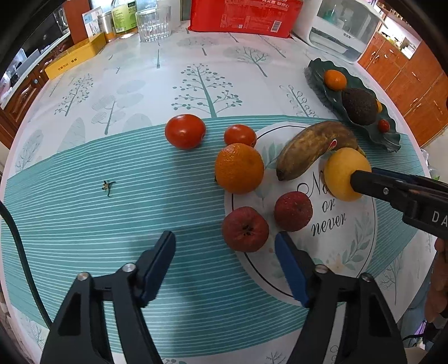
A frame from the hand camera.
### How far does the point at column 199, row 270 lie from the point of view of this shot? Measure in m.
Around 0.124 m.

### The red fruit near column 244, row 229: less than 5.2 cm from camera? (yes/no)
No

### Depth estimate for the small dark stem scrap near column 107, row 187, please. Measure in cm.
Maybe 13.7 cm.

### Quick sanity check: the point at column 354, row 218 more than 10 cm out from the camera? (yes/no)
Yes

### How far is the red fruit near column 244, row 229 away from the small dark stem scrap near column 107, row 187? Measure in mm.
About 130 mm, straight-line.

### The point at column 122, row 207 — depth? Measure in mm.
Maybe 134 mm.

